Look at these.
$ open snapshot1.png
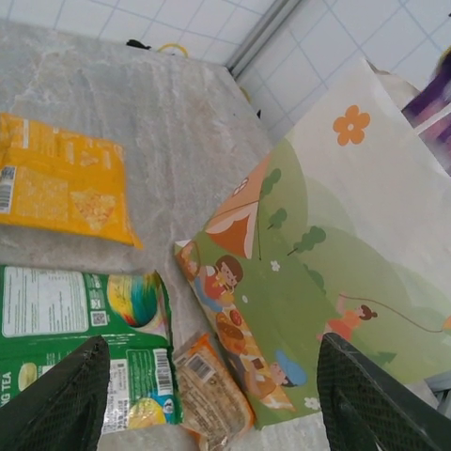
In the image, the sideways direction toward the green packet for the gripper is left.
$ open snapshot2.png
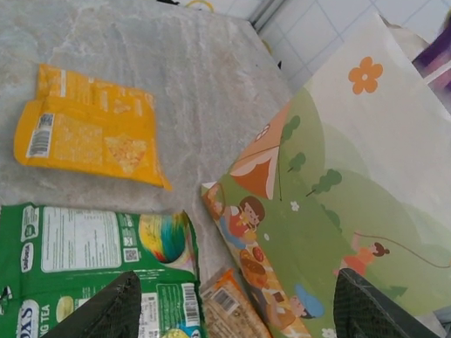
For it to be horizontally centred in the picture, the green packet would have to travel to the right.
